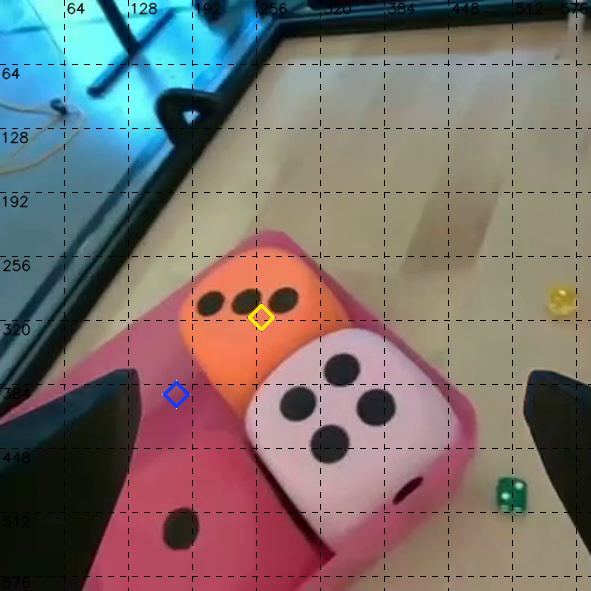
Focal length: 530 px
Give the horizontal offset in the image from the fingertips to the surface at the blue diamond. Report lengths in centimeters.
Left 8.8 centimeters.
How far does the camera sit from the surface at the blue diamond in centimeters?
Approximately 39.8 centimeters.
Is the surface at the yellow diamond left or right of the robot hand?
Left.
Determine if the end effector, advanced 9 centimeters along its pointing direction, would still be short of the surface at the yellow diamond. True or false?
True.
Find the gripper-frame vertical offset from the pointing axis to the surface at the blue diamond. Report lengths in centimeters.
Down 14.6 centimeters.
